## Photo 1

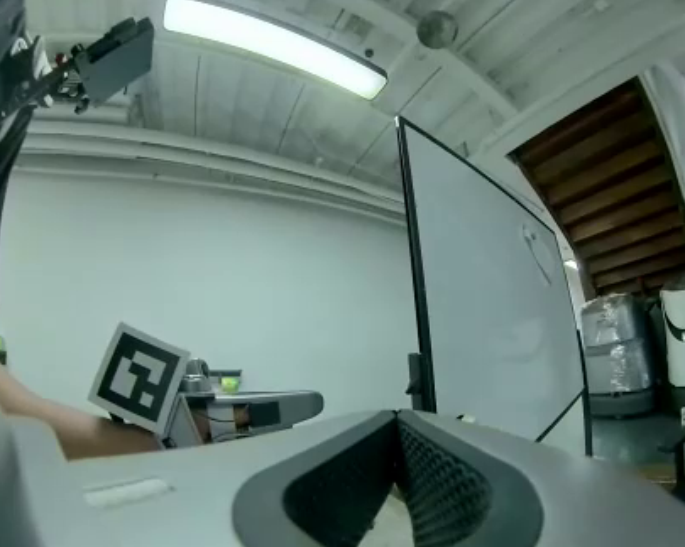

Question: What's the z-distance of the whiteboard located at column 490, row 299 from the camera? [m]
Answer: around 0.55 m

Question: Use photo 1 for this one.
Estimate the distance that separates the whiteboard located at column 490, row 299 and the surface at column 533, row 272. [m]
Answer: around 0.39 m

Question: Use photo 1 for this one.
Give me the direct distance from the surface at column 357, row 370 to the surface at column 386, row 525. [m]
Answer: around 1.23 m

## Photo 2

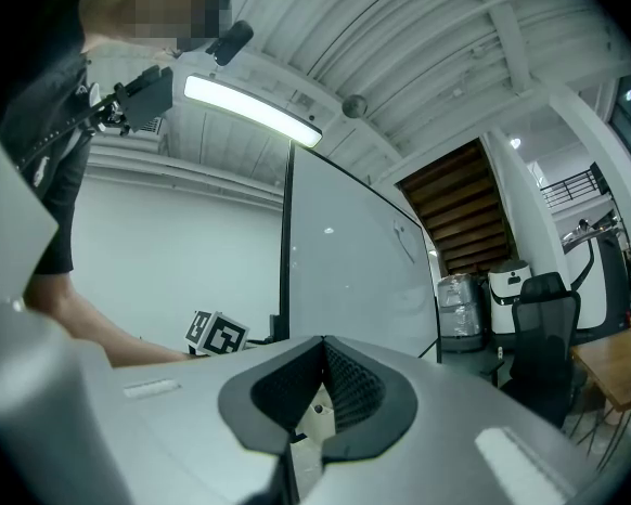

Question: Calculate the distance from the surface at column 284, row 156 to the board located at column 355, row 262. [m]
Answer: around 1.88 m

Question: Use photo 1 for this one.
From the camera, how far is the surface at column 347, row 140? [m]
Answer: around 2.12 m

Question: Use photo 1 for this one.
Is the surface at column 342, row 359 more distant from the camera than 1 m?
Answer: yes

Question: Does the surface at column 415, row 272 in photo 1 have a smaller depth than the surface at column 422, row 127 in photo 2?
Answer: yes

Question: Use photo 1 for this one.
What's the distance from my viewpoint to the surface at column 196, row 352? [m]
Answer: around 1.73 m

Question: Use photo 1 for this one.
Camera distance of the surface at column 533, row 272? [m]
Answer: around 0.76 m

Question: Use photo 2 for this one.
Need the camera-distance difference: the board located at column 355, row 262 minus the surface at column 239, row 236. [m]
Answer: around -1.54 m

